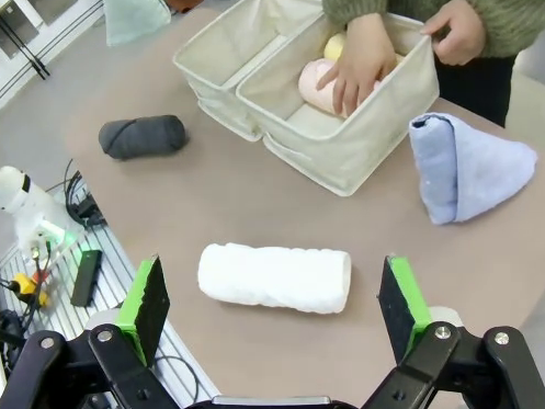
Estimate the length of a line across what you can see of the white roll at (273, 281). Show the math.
Real size ≈ 8.2 cm
Endpoints: (272, 307), (275, 246)
Apparent size = √((275 - 272)² + (307 - 246)²) = 61 px
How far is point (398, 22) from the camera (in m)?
0.617
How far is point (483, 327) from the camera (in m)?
0.425
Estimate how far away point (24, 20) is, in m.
3.525
